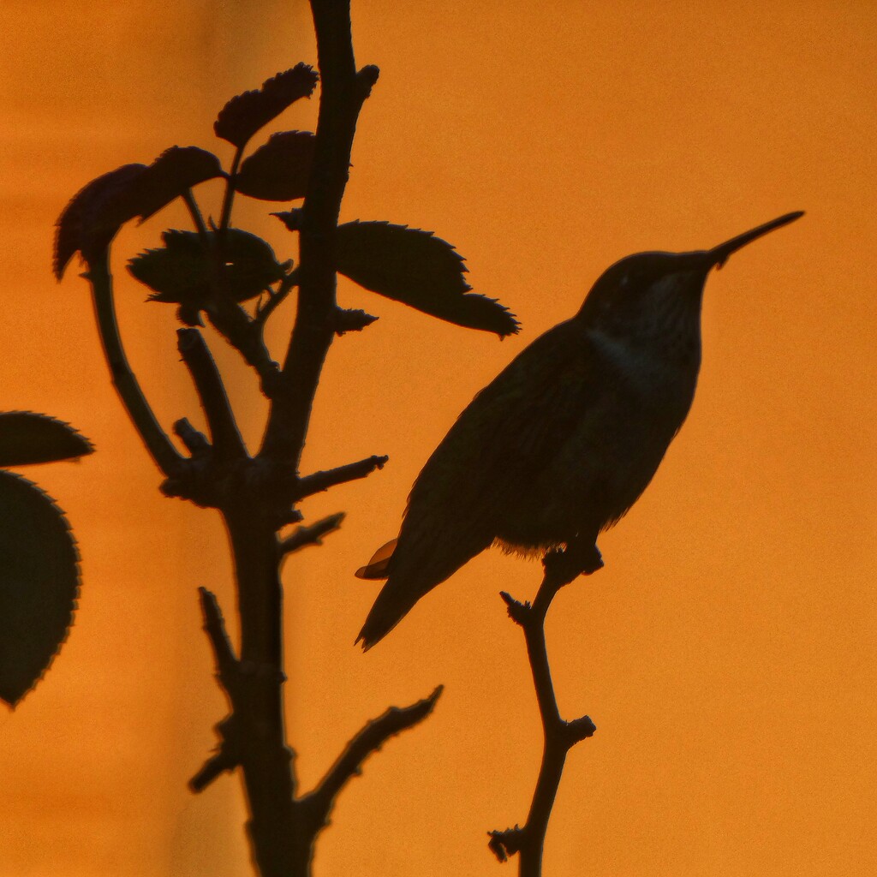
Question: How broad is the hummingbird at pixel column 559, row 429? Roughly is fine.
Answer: ~1 inch

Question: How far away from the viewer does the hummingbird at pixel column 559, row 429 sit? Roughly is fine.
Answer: ~8 inches

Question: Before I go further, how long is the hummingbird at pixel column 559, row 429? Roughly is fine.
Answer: ~3 inches

